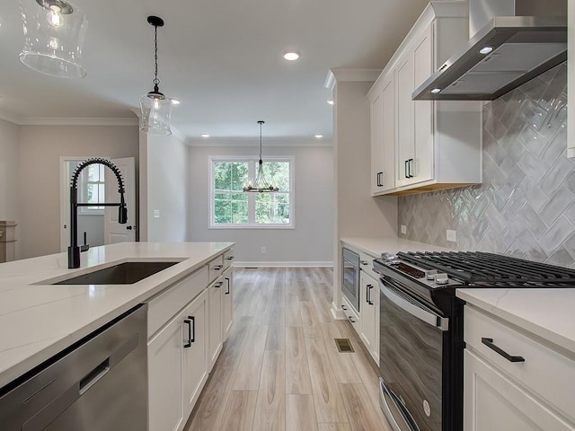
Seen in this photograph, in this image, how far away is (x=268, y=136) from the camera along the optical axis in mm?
6141

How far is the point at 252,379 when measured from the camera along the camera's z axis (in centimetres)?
218

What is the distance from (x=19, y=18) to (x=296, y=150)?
4.85 metres

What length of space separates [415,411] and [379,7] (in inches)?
103

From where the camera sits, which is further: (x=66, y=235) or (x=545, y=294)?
(x=66, y=235)

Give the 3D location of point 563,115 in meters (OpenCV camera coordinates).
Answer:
(1.22, -0.44, 1.38)

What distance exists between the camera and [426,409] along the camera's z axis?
1.19m

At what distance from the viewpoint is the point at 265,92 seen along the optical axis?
3955mm

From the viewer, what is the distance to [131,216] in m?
4.86

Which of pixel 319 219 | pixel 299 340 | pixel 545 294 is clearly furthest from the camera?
pixel 319 219

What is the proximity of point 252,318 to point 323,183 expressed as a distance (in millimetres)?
3940

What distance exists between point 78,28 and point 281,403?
8.09 feet

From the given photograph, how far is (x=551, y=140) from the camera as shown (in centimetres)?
145

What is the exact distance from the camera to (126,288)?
1081 millimetres

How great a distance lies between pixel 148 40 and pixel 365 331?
310 centimetres

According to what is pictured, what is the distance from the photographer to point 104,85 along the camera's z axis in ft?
12.4

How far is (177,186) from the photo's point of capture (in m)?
6.02

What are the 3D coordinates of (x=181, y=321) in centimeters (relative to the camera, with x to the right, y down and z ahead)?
(-49, 49, 145)

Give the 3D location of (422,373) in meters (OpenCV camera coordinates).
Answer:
(0.53, 0.62, 1.23)

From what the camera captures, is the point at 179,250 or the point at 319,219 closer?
the point at 179,250

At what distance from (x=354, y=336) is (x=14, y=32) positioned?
4041 mm

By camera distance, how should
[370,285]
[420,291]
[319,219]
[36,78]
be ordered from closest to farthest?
1. [420,291]
2. [370,285]
3. [36,78]
4. [319,219]

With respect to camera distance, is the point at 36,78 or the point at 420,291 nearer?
the point at 420,291
